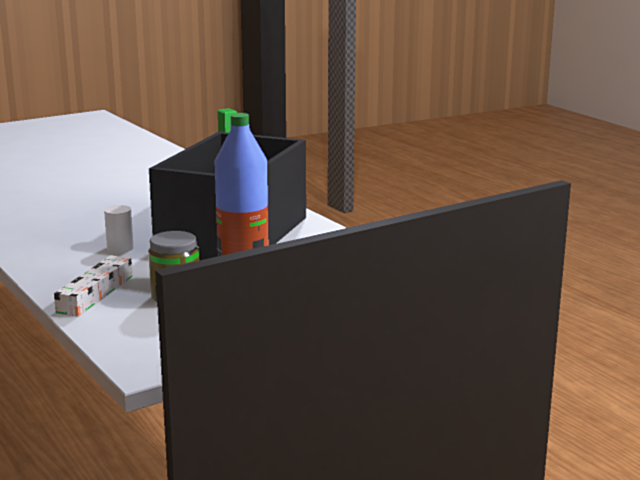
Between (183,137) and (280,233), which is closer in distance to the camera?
(280,233)

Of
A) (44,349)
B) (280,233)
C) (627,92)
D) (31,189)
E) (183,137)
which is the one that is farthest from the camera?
(627,92)

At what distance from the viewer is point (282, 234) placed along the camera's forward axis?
2031 millimetres

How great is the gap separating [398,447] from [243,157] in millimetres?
532

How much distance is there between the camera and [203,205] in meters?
1.877

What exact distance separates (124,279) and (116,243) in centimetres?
15.6

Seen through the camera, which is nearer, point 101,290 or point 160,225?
point 101,290

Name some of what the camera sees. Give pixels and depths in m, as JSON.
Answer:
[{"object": "cylinder", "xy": [118, 228], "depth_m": 1.937}, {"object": "bottle", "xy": [241, 190], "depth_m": 1.684}]

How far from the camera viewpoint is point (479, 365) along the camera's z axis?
5.127ft

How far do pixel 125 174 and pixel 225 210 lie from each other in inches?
32.27

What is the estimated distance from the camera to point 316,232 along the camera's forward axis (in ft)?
6.776

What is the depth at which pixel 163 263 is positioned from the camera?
168.6 cm

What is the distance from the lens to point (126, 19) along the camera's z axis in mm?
4854

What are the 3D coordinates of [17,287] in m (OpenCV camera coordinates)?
(-0.537, 0.084, 1.802)

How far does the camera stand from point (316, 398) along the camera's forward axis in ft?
4.579

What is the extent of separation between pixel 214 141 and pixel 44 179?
1.738 ft

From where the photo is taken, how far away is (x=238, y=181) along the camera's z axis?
167.9 cm

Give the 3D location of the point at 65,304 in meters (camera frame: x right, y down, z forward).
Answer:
(-0.420, 0.106, 1.675)
